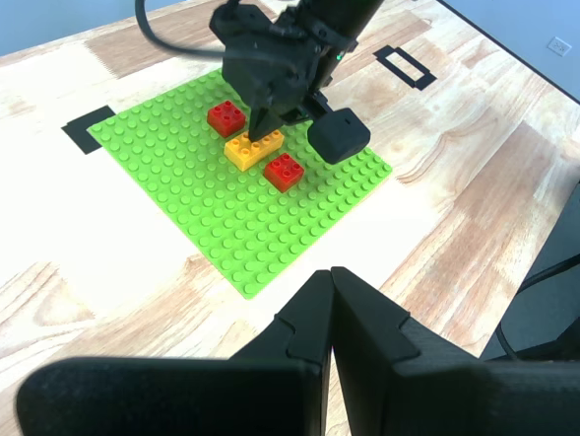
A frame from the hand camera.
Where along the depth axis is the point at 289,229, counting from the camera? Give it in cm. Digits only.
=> 40.6
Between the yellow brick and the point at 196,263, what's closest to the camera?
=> point at 196,263
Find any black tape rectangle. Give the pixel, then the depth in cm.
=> 402,66, 61.6 centimetres
